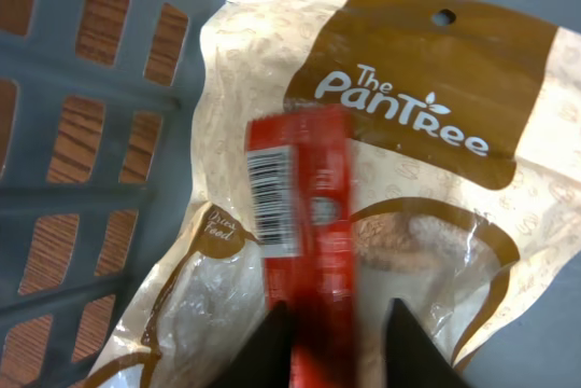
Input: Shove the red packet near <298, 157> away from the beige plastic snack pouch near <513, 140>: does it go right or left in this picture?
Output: Left
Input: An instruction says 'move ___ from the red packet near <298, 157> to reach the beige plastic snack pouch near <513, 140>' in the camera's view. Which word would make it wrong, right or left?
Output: Left
